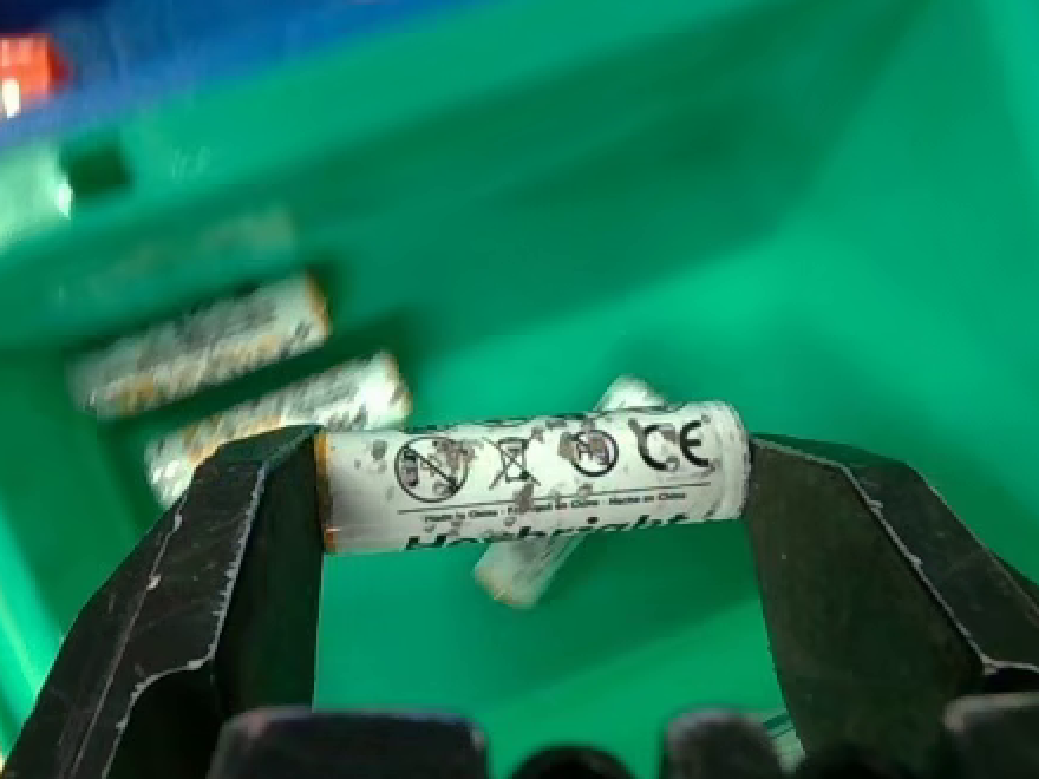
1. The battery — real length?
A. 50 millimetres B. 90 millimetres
A. 50 millimetres
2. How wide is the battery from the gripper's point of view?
13 millimetres
